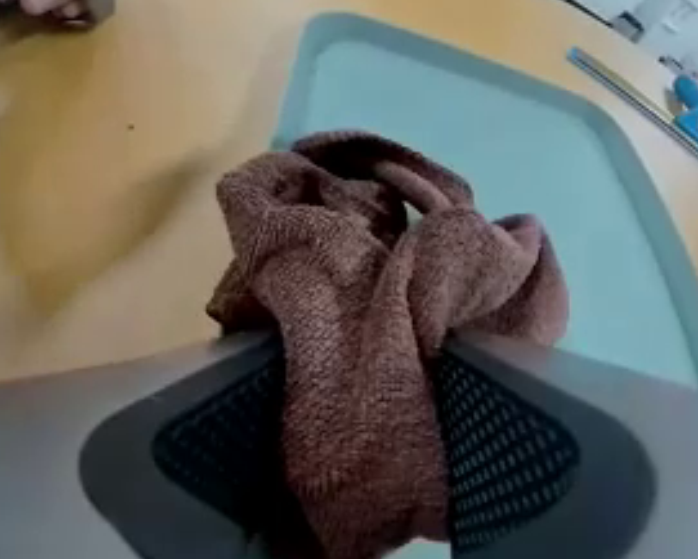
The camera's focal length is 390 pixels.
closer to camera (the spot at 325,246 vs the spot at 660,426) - The spot at 660,426
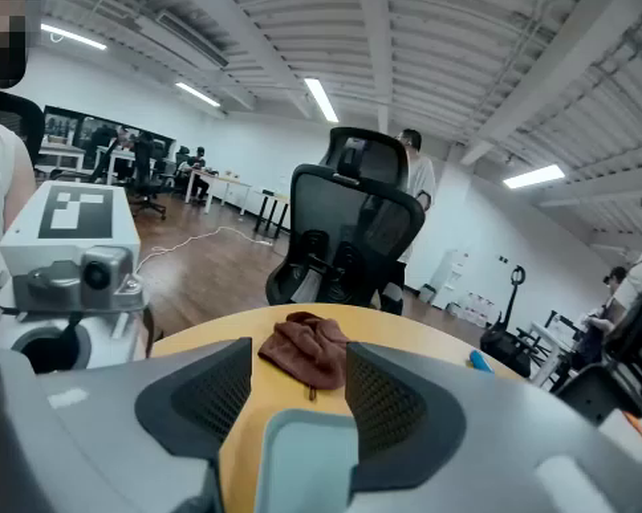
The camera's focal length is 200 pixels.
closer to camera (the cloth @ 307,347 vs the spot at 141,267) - The cloth @ 307,347
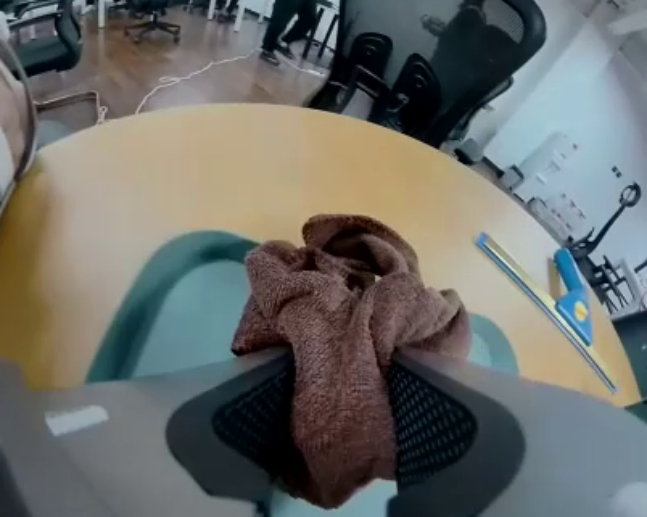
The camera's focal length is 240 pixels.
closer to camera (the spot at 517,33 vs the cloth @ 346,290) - The cloth @ 346,290
